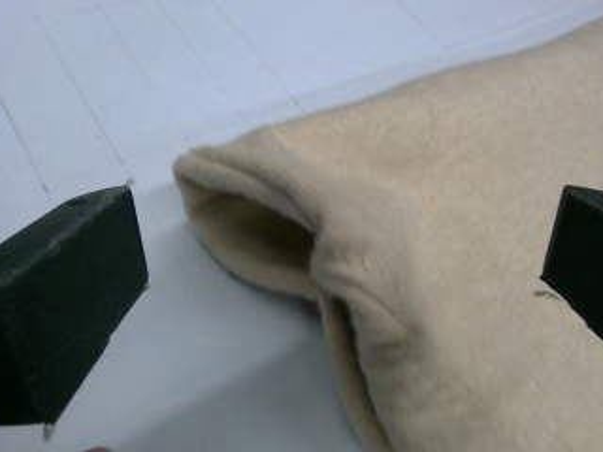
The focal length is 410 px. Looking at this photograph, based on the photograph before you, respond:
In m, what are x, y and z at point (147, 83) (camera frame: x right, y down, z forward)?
(-0.077, -0.071, 0.209)

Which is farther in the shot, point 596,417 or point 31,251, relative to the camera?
point 596,417

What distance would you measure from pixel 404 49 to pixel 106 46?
0.173 meters

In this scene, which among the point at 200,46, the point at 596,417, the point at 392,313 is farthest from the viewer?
the point at 200,46

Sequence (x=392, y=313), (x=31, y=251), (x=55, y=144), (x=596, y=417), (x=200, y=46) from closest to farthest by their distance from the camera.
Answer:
(x=31, y=251) → (x=392, y=313) → (x=596, y=417) → (x=55, y=144) → (x=200, y=46)

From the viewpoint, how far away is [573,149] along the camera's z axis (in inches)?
7.53

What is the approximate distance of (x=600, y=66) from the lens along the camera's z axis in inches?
8.71

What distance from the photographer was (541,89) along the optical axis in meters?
0.198

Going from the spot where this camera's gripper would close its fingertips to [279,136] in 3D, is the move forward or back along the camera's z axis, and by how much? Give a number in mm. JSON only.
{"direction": "forward", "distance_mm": 51}

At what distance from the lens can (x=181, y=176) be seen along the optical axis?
147mm

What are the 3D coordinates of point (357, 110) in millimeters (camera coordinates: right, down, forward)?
(24, -49, 172)

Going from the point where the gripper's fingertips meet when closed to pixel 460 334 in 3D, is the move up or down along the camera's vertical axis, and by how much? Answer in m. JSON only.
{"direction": "down", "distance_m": 0.042}

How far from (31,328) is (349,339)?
0.296 ft

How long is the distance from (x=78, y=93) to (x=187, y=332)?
12.9 cm

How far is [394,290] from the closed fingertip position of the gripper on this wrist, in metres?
0.027

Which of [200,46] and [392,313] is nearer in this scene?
[392,313]

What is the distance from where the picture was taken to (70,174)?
0.176m

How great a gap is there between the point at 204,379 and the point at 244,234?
54 millimetres

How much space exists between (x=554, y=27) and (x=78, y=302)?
1.235 feet

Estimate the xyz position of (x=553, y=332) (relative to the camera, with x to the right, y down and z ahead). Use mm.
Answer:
(93, 39, 145)

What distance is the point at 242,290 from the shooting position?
16.3 cm

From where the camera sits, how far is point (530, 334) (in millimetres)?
143

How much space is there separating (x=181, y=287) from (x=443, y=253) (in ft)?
0.335

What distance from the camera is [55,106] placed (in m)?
0.192

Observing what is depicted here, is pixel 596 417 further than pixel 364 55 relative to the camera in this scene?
No

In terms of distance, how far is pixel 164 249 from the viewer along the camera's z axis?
0.166 metres

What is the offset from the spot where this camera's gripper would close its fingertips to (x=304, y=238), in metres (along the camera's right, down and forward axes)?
(-0.010, 0.009, 0.048)
